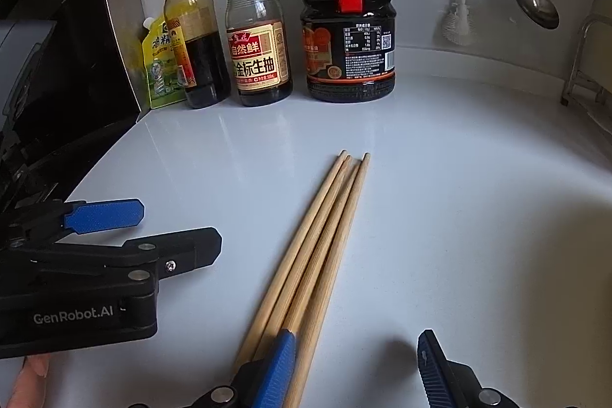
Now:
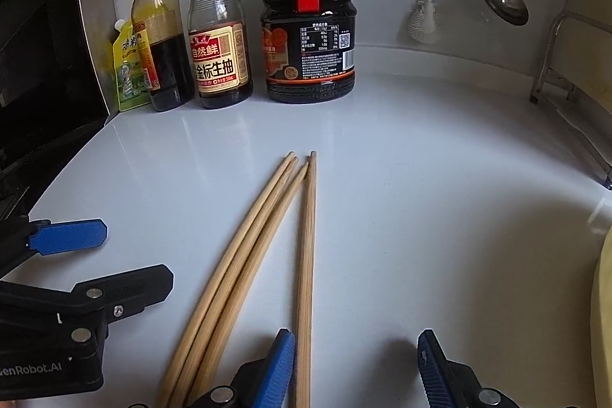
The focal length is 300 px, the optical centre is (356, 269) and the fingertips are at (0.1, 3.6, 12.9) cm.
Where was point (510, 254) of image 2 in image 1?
[555, 254]
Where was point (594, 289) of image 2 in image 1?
out of view
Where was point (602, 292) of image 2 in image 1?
out of view
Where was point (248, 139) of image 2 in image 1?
[288, 136]
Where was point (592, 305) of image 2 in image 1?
out of view
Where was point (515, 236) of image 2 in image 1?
[558, 237]
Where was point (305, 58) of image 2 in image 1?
[349, 58]
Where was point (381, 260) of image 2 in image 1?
[440, 259]
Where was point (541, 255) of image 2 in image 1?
[582, 255]
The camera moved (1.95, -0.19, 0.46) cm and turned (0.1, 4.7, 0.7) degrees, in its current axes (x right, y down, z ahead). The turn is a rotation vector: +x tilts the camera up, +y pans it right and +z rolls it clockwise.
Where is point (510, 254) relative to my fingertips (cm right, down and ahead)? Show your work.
In image 1: (555, 254)
Lens distortion: too large to triangulate
Depth: about 16.3 cm
Right of the camera: about 9.3 cm
Down from the camera: about -0.9 cm
From the fingertips = (right, down, depth) - fingertips = (9.3, -0.9, 16.3) - (0.1, 3.6, 12.9) = (9.2, -4.5, 3.4) cm
Between the fingers? no
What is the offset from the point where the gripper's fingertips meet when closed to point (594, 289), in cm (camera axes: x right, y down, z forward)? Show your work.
In image 1: out of view, so can't triangulate
Depth: about 12.9 cm
Right of the camera: about 13.4 cm
Down from the camera: about 1.1 cm
From the fingertips = (right, down, depth) - fingertips = (13.4, 1.1, 12.9) - (0.1, 3.6, 12.9) = (13.3, -2.5, 0.0) cm
Between the fingers? no
